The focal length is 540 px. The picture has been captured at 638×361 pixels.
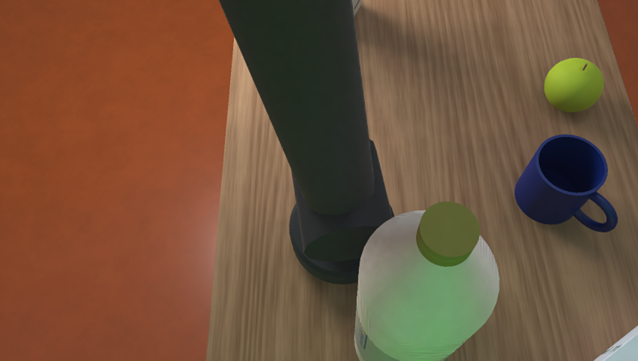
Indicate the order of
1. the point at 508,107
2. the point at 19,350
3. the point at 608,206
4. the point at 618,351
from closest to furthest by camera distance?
the point at 618,351 → the point at 608,206 → the point at 508,107 → the point at 19,350

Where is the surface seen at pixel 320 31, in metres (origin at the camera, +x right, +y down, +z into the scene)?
(0.001, -0.073, 0.262)

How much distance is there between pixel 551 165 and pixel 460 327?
36.5 centimetres

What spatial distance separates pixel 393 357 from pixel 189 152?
1142mm

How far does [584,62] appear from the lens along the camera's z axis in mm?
621

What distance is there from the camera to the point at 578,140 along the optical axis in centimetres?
55.7

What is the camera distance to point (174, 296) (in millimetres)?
1265

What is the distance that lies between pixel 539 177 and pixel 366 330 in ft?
0.87

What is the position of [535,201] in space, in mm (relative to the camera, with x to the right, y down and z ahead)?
(230, 23, 571)

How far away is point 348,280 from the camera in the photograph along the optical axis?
562 millimetres

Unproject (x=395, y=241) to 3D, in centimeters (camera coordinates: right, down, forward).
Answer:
(4.5, 3.5, 31.3)

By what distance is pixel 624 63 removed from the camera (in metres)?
1.50

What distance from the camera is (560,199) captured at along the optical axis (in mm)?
542

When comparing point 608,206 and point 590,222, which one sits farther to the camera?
point 590,222

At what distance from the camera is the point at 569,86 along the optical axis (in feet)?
2.02

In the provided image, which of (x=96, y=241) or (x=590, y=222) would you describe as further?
(x=96, y=241)

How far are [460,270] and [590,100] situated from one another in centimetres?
43.2

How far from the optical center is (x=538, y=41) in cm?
71.1

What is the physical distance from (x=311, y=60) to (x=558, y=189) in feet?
1.17

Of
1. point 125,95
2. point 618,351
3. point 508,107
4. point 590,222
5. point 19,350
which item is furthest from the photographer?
point 125,95

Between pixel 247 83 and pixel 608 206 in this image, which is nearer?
pixel 608 206

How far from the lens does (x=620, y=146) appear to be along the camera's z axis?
635 mm

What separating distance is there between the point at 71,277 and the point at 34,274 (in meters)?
0.10
